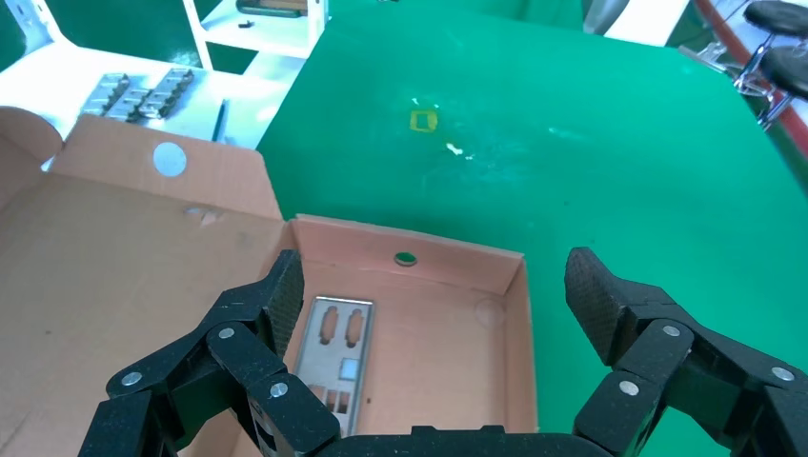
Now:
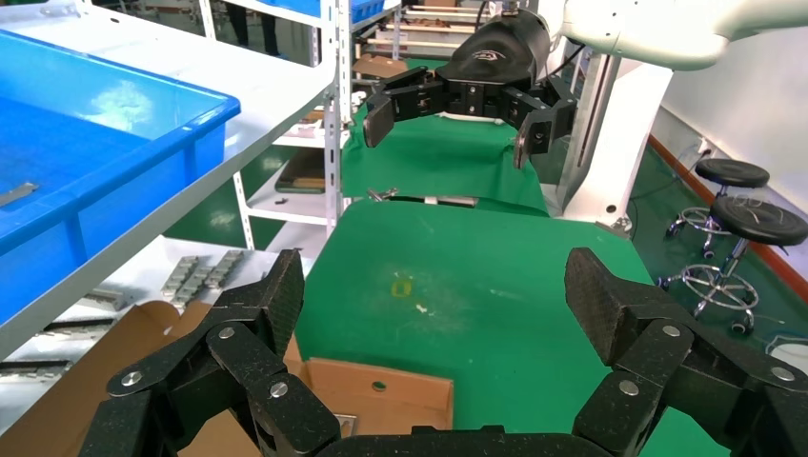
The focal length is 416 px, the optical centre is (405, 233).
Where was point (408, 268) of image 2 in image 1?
[431, 92]
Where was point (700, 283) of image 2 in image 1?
hidden
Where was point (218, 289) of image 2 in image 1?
[160, 121]
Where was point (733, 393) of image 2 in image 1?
on the gripper
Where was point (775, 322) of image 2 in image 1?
hidden
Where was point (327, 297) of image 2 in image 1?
[316, 128]
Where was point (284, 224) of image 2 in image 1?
[255, 54]
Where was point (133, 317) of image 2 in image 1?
out of view
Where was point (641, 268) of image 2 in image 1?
[744, 109]
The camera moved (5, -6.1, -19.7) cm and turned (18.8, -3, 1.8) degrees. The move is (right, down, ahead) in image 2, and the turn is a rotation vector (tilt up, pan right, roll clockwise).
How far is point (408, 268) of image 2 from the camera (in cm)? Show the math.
Match in image 1: (431, 92)
Lens distortion: small
With the camera's turn undone = (431, 92) rotated by (-18.8, 3, -1.8) degrees = (449, 232)
Parallax in x = 449 - 408 = 41 px
Pixels from centre = 449 - 405 = 44 px
Depth = (focal length * move right - pixels from centre * move ahead) / parallax = (416 * 5 - 44 * (-19.7)) / 41 = (2080 - (-866.8)) / 41 = 2946.8 / 41 = 71.9 cm
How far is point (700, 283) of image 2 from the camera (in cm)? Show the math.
Match in image 1: hidden, so can't triangulate
Estimated depth ~ 187.0 cm
